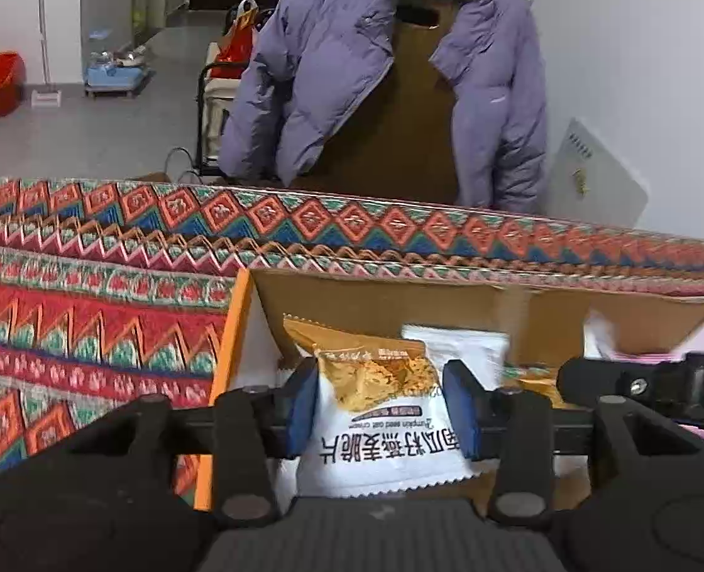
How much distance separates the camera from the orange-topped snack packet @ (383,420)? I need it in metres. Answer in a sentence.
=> The orange-topped snack packet @ (383,420) lies at roughly 0.126 m from the camera.
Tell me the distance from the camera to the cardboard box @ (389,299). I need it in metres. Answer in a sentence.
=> The cardboard box @ (389,299) lies at roughly 0.237 m from the camera.
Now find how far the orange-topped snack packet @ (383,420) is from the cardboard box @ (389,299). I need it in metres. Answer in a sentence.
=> The vector from the cardboard box @ (389,299) to the orange-topped snack packet @ (383,420) has a length of 0.115 m.
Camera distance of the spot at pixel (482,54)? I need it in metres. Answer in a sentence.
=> The spot at pixel (482,54) appears at a camera distance of 0.818 m.
